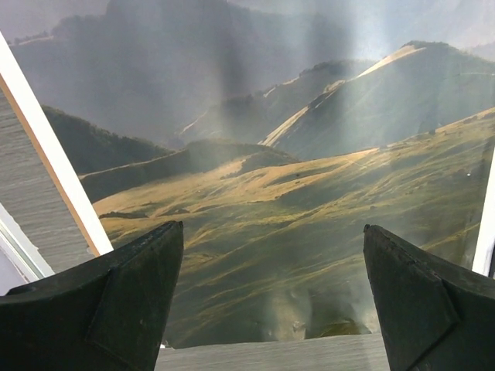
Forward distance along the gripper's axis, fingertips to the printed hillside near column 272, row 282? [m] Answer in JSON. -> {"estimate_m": 0.036}
